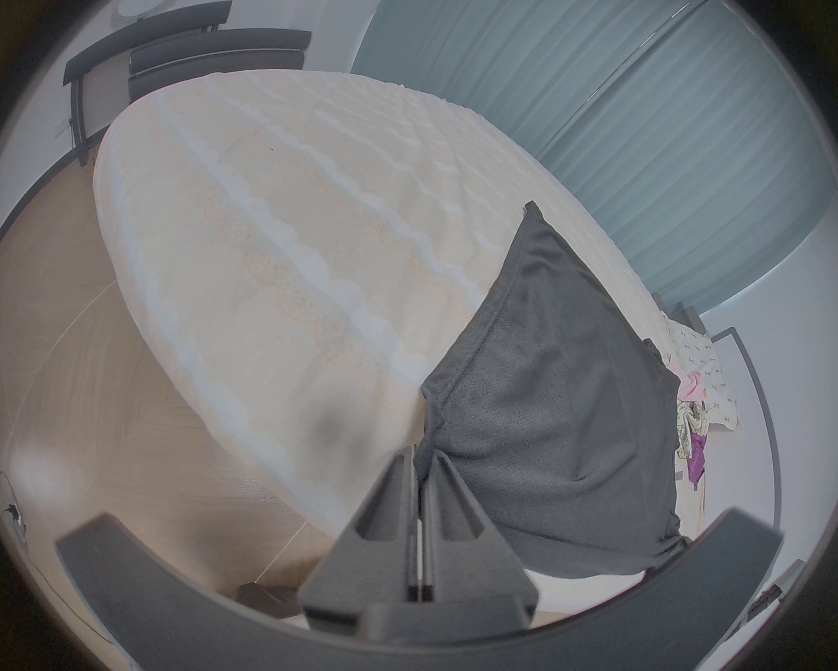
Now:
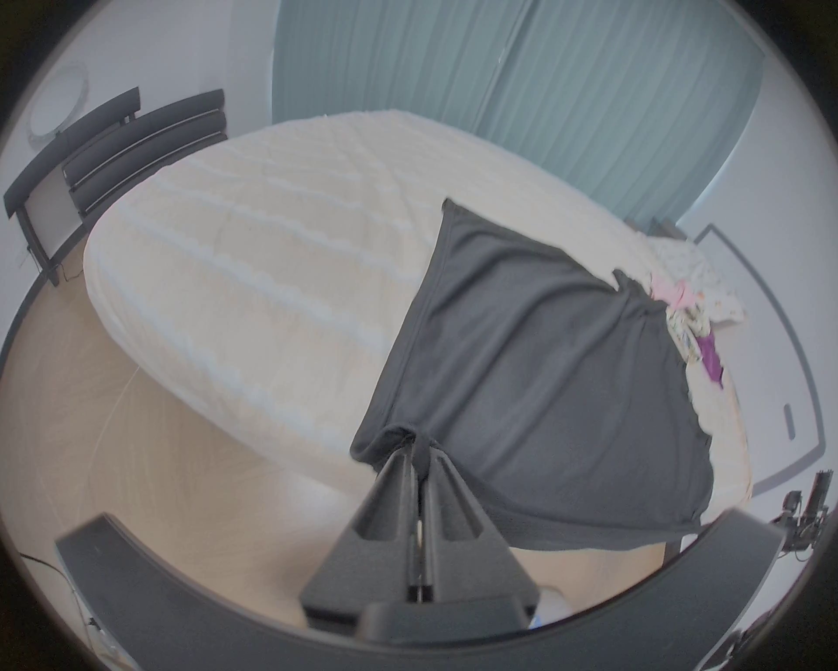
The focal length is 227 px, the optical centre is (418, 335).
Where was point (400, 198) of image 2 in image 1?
[457, 182]
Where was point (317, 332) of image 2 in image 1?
[296, 298]
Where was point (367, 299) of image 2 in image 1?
[382, 276]
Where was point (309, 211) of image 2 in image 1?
[349, 154]
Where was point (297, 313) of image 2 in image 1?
[280, 263]
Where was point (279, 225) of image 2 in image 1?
[308, 156]
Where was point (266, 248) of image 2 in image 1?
[280, 174]
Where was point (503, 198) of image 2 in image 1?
[558, 229]
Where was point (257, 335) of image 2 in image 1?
[216, 274]
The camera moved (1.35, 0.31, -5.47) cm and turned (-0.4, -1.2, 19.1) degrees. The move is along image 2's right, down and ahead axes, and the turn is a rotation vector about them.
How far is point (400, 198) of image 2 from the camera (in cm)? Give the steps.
Match in image 1: (457, 182)
Lens distortion: too large to triangulate
Depth by eye ≈ 29.0 cm
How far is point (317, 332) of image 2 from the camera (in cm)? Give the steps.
Match in image 1: (296, 298)
Lens distortion: too large to triangulate
Depth by eye ≈ 15.8 cm
